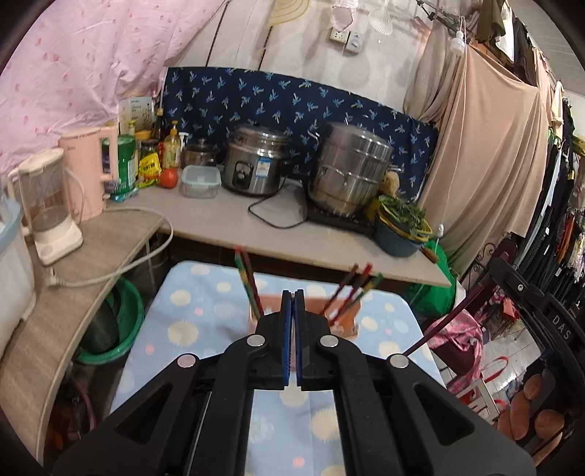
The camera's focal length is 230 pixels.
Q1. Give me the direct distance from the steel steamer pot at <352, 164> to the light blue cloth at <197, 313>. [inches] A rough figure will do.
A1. 25 in

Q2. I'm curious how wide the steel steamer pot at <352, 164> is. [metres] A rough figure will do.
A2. 0.24 m

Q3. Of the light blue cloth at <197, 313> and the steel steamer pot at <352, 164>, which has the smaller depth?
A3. the light blue cloth

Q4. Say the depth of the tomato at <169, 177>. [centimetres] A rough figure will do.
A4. 74 cm

